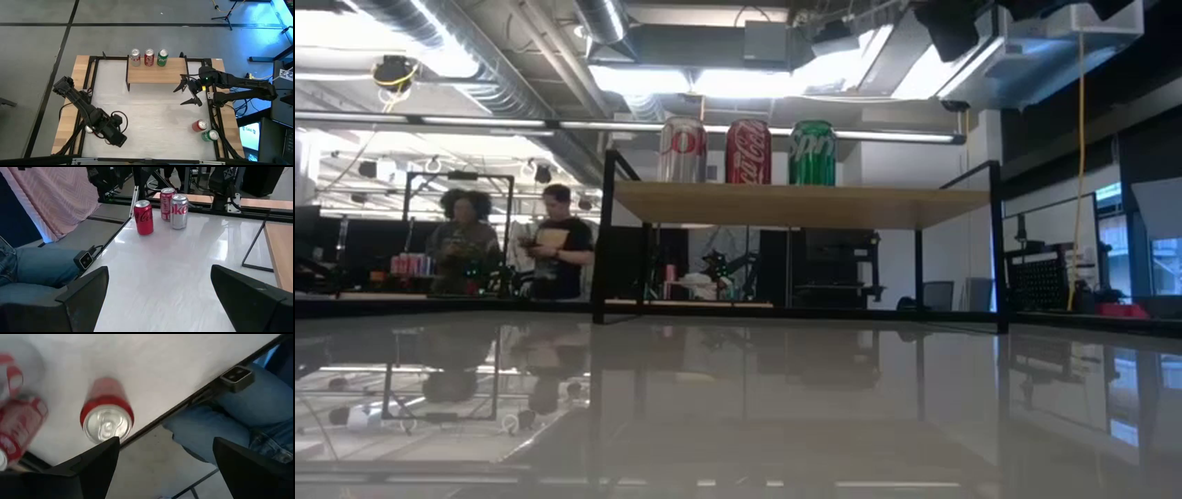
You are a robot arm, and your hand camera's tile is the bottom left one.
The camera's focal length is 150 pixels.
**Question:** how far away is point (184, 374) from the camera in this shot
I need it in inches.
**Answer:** ~11.4 inches

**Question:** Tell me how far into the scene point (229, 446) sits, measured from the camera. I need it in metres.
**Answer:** ~0.086 metres

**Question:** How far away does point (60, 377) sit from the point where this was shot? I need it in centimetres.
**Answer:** ~24.0 centimetres

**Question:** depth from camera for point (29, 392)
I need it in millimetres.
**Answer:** ~240 millimetres

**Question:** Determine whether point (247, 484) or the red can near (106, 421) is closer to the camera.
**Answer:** Point (247, 484)

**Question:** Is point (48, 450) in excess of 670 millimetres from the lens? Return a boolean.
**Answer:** False

